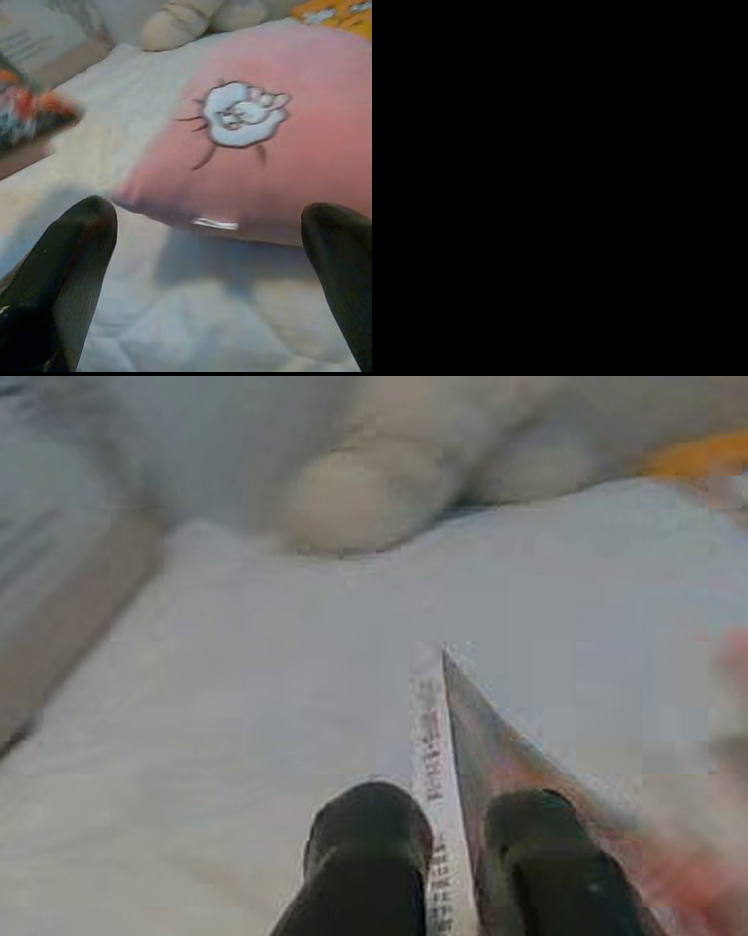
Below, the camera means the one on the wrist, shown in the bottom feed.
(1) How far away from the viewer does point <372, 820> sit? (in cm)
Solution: Looks like 8.4 centimeters.
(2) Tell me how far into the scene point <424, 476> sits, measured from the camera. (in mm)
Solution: Point <424, 476> sits about 1084 millimeters away.
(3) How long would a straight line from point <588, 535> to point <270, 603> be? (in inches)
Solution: Close to 14.8 inches.
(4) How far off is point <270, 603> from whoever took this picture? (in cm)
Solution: About 93.4 centimeters from the camera.
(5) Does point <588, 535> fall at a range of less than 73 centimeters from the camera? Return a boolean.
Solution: False
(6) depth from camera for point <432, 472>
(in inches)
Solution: I'd estimate 42.8 inches.
